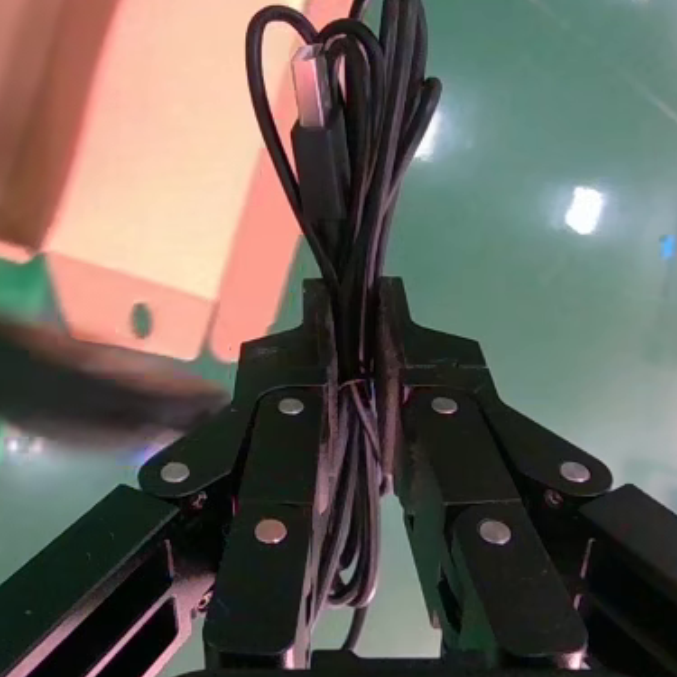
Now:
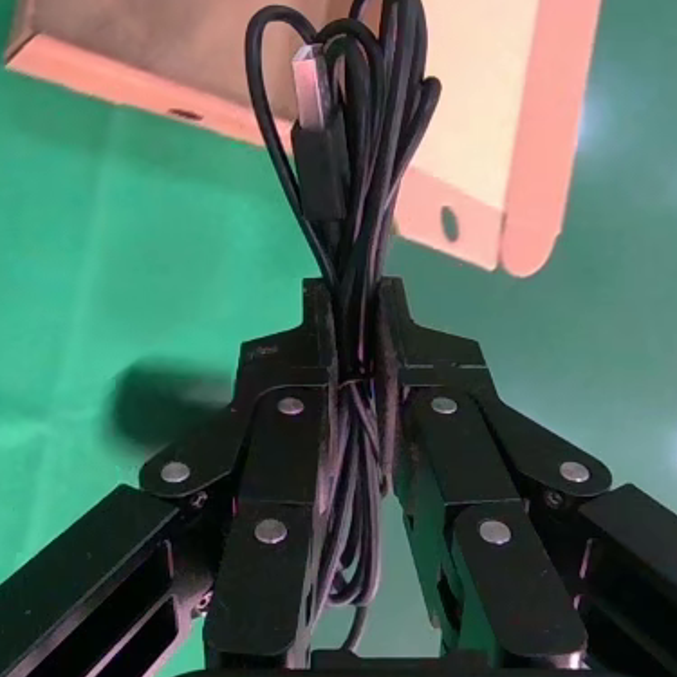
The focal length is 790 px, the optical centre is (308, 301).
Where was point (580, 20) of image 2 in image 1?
hidden
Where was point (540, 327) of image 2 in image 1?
hidden
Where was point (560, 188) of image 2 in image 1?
[279, 280]
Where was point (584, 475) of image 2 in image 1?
on the gripper
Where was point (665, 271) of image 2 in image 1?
hidden
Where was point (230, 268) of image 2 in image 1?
out of view
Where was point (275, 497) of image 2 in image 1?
on the gripper
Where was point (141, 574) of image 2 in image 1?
on the gripper
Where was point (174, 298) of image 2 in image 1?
out of view
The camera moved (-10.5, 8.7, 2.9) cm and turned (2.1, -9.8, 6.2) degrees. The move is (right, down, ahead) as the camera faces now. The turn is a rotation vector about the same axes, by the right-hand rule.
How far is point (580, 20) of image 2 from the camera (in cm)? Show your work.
Same point in image 1: hidden, so can't triangulate
Depth ≈ 59.1 cm
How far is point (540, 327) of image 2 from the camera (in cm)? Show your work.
Same point in image 1: hidden, so can't triangulate
Depth ≈ 59.5 cm
